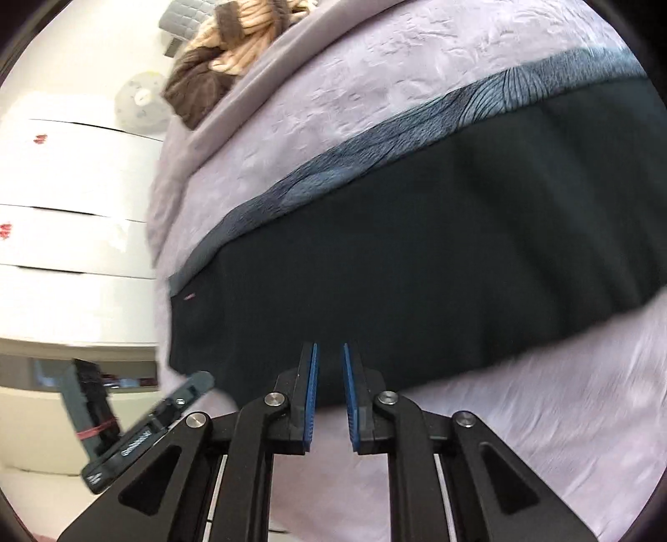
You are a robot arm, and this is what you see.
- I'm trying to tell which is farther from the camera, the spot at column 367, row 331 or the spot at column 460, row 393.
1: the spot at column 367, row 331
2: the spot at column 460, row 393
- 1: the spot at column 367, row 331
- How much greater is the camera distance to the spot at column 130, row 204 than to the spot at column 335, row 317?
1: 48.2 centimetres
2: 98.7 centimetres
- 2: 98.7 centimetres
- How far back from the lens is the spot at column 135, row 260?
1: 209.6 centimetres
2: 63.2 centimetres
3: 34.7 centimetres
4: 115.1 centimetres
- 4: 115.1 centimetres
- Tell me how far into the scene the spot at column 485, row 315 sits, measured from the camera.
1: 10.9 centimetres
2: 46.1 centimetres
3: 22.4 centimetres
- 1: 10.9 centimetres
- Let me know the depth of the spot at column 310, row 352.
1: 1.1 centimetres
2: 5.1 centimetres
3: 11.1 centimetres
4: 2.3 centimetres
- 3: 11.1 centimetres
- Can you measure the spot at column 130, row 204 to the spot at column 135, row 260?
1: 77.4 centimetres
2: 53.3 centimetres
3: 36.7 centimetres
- 3: 36.7 centimetres
